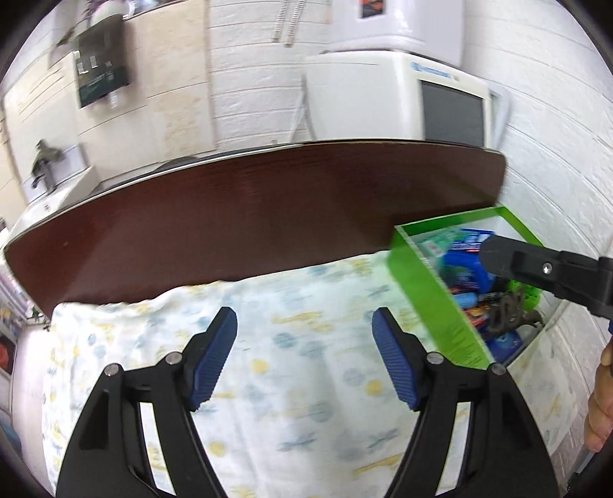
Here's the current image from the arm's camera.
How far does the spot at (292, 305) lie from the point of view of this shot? 28.2 cm
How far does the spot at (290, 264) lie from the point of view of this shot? 28.5 cm
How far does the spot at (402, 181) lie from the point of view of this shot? 24.7 cm
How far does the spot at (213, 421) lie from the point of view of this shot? 18.3 cm
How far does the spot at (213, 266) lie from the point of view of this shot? 25.1 cm
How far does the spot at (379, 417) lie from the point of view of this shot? 18.9 cm
